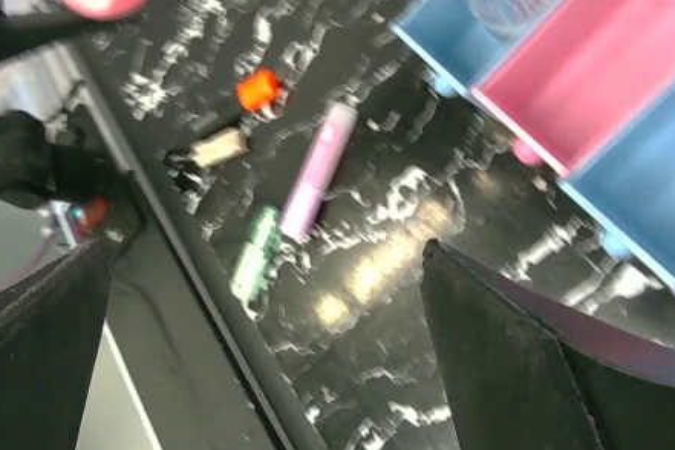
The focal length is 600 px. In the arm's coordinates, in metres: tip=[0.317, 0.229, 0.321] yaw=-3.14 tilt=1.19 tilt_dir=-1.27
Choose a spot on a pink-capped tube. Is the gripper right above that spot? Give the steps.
Pink-capped tube: pixel (329, 143)
Going straight down, the gripper lands at: (547, 288)
Offset right in the image ≈ -0.151 m
Offset up in the image ≈ 0.122 m
Image right, in the arm's axes = (cos(yaw), sin(yaw)) = (cos(-3.14), sin(-3.14)) = (-1.000, -0.002)
Image up, in the arm's axes = (-sin(yaw), cos(yaw)) = (0.002, -1.000)
Move = offset right * image right + offset up * image up = -0.151 * (-1.000, -0.002) + 0.122 * (0.002, -1.000) = (0.151, -0.122) m
Goal = tip + move = (0.317, 0.229) + (0.151, -0.122) = (0.468, 0.107) m
Length of the move = sqrt(0.151^2 + (-0.122)^2) = 0.194 m
Lined up (within 0.02 m)? 0.194 >= 0.02, so no
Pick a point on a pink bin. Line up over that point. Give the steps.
Pink bin: pixel (658, 0)
Going straight down, the gripper lands at: (547, 288)
Offset right in the image ≈ 0.086 m
Offset up in the image ≈ 0.173 m
Image right, in the arm's axes = (cos(yaw), sin(yaw)) = (cos(-3.14), sin(-3.14)) = (-1.000, -0.002)
Image up, in the arm's axes = (-sin(yaw), cos(yaw)) = (0.002, -1.000)
Move = offset right * image right + offset up * image up = 0.086 * (-1.000, -0.002) + 0.173 * (0.002, -1.000) = (-0.086, -0.173) m
Goal = tip + move = (0.317, 0.229) + (-0.086, -0.173) = (0.231, 0.056) m
Length of the move = sqrt((-0.086)^2 + (-0.173)^2) = 0.193 m
Lined up already (within 0.02 m)? 0.193 >= 0.02, so no
